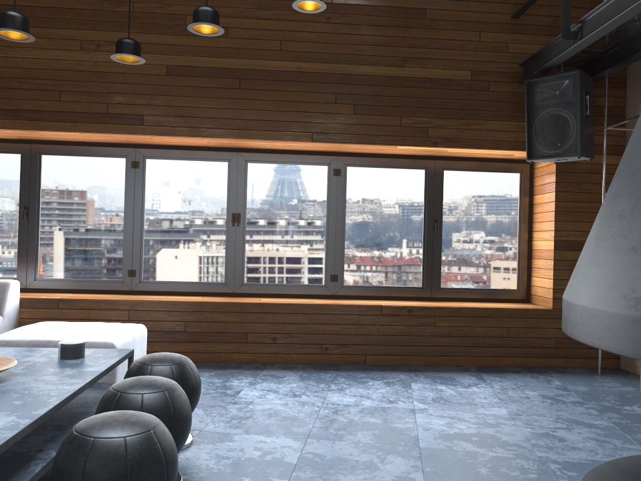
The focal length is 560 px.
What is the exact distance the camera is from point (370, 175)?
5422 mm

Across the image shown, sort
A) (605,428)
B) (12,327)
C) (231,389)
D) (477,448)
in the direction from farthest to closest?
(12,327), (231,389), (605,428), (477,448)

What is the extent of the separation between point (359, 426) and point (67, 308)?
2.87m

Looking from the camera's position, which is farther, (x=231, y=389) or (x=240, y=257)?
(x=240, y=257)

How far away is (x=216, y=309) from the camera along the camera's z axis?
4843 mm

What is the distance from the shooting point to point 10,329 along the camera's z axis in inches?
179

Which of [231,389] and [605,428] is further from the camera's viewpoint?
[231,389]

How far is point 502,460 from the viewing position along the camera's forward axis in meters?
2.79

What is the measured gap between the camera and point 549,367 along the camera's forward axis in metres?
5.04

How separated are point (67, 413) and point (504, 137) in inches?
163

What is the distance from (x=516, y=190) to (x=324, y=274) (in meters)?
2.08

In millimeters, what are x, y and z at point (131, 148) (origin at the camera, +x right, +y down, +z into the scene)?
(-1783, -856, 5245)

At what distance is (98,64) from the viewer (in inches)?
188

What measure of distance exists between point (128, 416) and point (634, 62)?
4.97m

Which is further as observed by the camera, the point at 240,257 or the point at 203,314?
the point at 240,257

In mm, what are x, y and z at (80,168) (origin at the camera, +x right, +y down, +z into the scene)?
(-2262, -670, 5231)

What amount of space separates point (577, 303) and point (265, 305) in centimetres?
377

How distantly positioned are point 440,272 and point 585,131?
1823 mm

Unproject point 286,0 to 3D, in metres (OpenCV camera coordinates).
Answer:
(-0.30, -2.11, 4.90)

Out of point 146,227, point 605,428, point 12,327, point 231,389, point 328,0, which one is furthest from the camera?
point 146,227

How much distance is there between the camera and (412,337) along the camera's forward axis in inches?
195

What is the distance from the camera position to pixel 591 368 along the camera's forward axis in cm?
504

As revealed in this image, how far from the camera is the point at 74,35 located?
4775 mm
